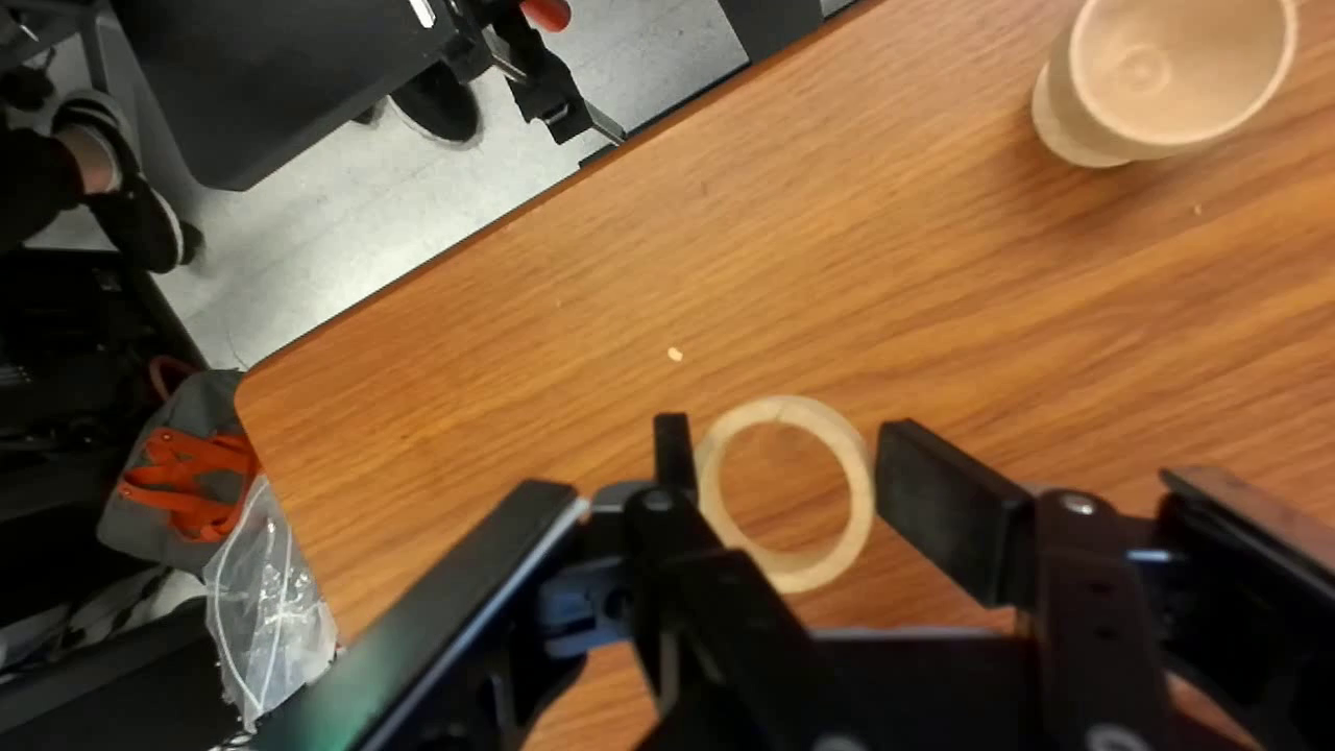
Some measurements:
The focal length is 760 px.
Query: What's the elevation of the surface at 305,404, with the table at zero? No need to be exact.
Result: Roughly 0 mm
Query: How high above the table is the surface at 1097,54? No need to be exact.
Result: Roughly 43 mm
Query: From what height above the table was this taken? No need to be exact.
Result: Roughly 260 mm
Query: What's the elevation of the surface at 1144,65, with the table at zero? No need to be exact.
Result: Roughly 41 mm
